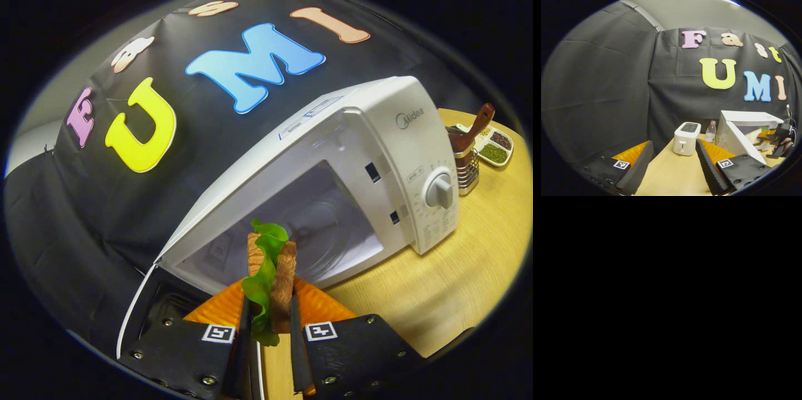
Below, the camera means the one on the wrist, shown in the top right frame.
Prompt: What is the depth value of the white toaster @ x=686, y=139 (centimeters)? Use a full sentence.
Response: In this image, the depth of the white toaster @ x=686, y=139 is roughly 42.0 centimeters.

Prompt: Estimate how far from the lens the point at x=712, y=126 is. (Unit: centimeters) Use a full sentence.
Response: The distance from the camera to the point at x=712, y=126 is 48.7 centimeters.

Prompt: Tell me the distance from the camera to the point at x=732, y=77. (Unit: centimeters) Use a full sentence.
Response: Seen from the camera, the point at x=732, y=77 lies at a depth of 66.7 centimeters.

Prompt: Say how much deeper the point at x=710, y=112 sits than the black cloth wall @ x=605, y=81. (Unit: centimeters) Use a full sentence.
Response: From the viewpoint, the point at x=710, y=112 is farther than the black cloth wall @ x=605, y=81 by approximately 25.9 centimeters.

Prompt: Relative to the point at x=743, y=74, how far back does the point at x=710, y=48 sit (centimeters)? Use a full sentence.
Response: Relative to the camera, the point at x=710, y=48 is deeper than the point at x=743, y=74 by 12.2 centimeters.

Prompt: Of the point at x=711, y=98 and the point at x=661, y=162, which one is farther from the camera? Use a full sentence.
Response: Given the point at x=661, y=162 and the point at x=711, y=98, the farther one from the lens is the point at x=711, y=98.

Prompt: Not the pixel distance, the real one: how far is the point at x=732, y=77 from the point at x=710, y=112 (centimeters)? Use a full sentence.
Response: The point at x=732, y=77 and the point at x=710, y=112 are 41.8 centimeters apart.

